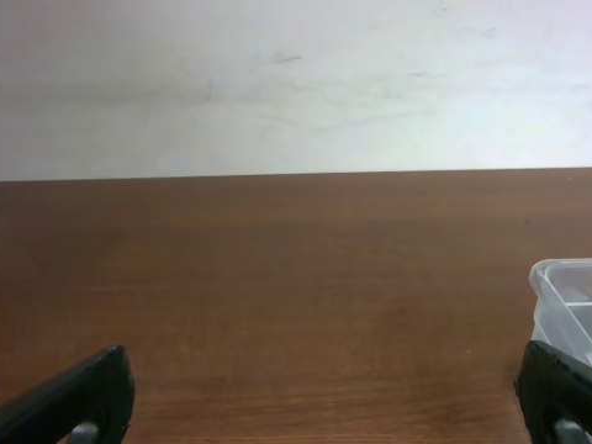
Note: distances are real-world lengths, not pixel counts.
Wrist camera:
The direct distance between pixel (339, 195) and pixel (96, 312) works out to 33 centimetres.
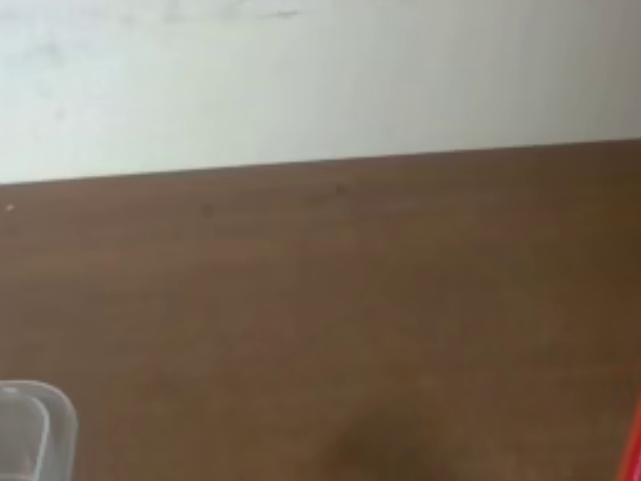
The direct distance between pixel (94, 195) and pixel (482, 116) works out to 31 centimetres.
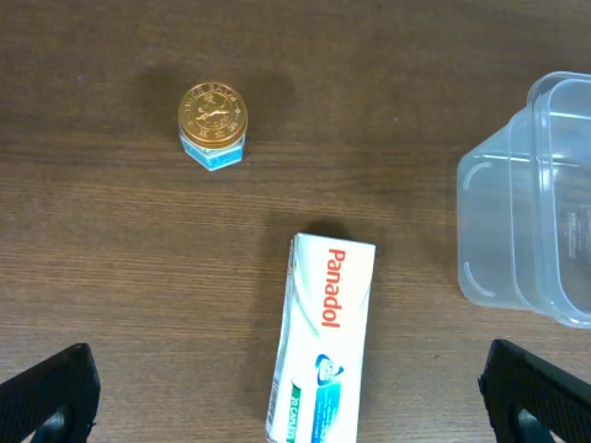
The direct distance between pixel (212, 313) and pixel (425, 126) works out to 21 centimetres.
